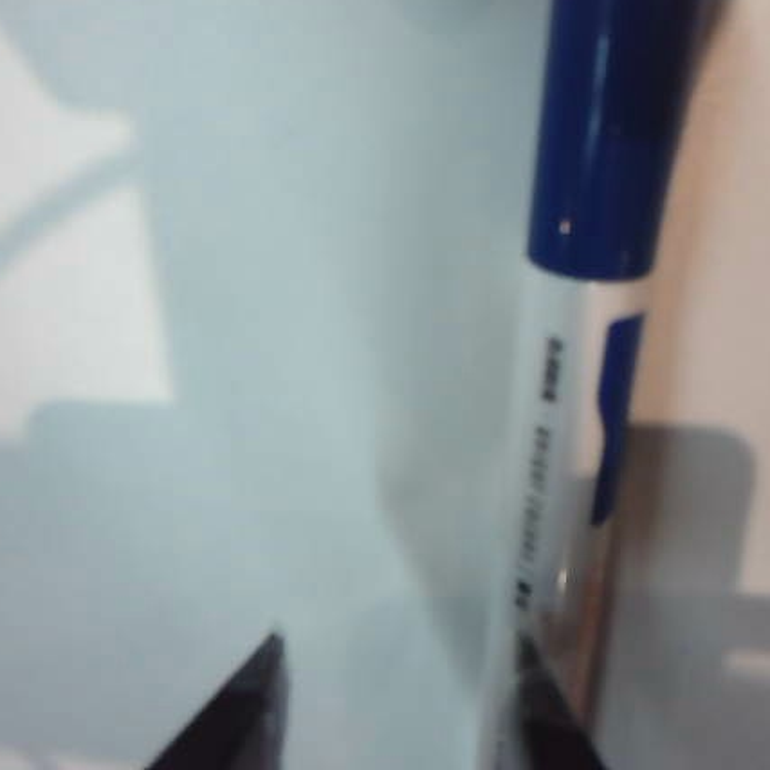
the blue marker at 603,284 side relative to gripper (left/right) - Right.
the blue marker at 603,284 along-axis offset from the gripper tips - 1.8 centimetres.
